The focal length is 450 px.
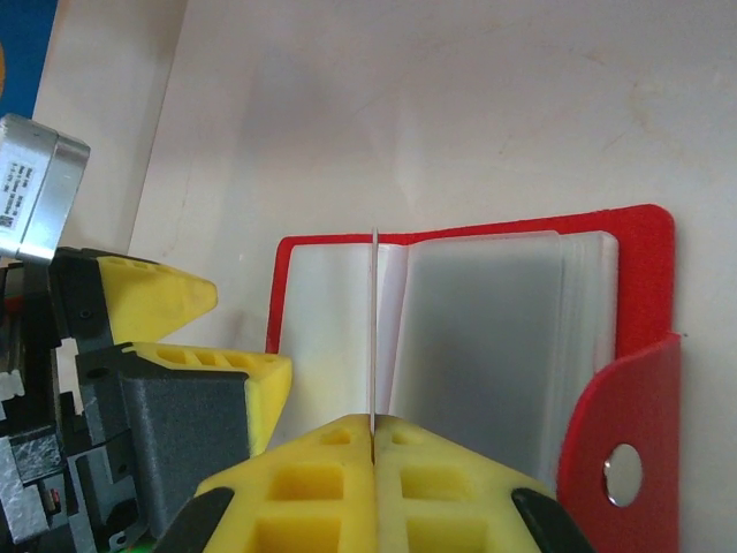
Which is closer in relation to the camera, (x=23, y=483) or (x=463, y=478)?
(x=463, y=478)

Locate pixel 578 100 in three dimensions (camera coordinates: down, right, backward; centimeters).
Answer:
(-5.0, 6.0, -12.7)

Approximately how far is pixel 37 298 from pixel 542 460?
7.24 inches

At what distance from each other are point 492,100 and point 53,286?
0.635 feet

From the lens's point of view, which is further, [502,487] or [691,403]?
[691,403]

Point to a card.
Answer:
[374, 334]

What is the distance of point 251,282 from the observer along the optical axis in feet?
0.899

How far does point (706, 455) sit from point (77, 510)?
162 millimetres

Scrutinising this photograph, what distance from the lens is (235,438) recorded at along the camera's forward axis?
0.492ft

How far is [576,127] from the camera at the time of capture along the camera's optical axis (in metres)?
0.127

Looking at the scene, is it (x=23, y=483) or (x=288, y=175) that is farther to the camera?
(x=288, y=175)

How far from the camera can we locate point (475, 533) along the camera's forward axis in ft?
0.197

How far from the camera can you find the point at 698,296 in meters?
0.097

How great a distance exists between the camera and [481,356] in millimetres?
134

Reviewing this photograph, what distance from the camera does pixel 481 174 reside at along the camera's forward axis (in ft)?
0.493

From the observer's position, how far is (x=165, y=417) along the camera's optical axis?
5.26 inches

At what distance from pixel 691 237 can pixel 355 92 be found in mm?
165

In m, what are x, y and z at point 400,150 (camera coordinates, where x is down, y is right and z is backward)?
(-0.052, 0.014, -0.186)
